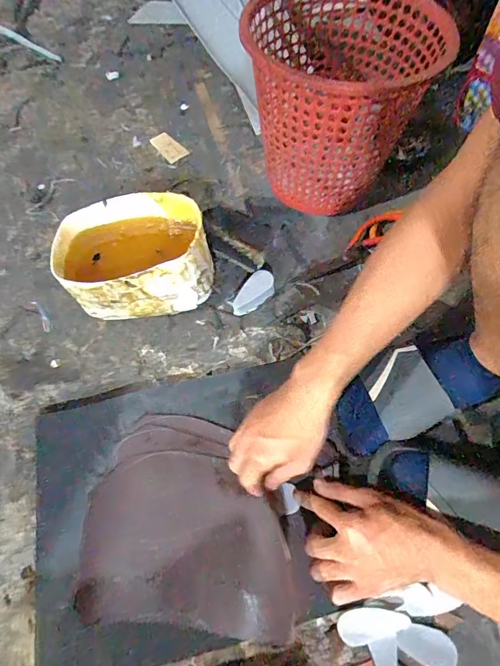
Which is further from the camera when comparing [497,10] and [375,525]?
[497,10]

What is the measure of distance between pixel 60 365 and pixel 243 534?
0.339 meters

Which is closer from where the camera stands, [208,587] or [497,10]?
[208,587]

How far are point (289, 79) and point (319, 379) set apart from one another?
0.332 metres

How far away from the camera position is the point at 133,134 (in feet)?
2.560

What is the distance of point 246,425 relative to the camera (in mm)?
433

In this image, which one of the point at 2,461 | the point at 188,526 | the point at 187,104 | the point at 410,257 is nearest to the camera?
the point at 410,257

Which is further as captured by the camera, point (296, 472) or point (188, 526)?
point (188, 526)

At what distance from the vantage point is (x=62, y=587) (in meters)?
0.451

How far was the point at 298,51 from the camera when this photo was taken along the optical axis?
58.0 centimetres

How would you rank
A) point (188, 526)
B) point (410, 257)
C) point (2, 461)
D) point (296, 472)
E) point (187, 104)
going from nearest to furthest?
point (410, 257) → point (296, 472) → point (188, 526) → point (2, 461) → point (187, 104)

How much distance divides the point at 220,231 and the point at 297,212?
0.143m

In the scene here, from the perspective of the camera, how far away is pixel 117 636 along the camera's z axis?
0.427m

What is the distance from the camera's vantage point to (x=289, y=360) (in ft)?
1.796

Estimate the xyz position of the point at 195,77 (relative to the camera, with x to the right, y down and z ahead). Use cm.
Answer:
(-11.8, -55.6, 84.5)

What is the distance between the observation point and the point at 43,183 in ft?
2.420

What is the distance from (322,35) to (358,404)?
1.740 ft

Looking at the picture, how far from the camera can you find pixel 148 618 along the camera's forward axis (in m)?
0.432

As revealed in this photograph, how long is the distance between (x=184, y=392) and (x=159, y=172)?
0.436 metres

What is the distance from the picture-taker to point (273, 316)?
581 millimetres

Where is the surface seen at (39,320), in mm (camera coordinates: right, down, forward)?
(-319, -21, 607)

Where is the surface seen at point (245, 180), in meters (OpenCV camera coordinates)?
(-0.007, -0.271, 0.696)
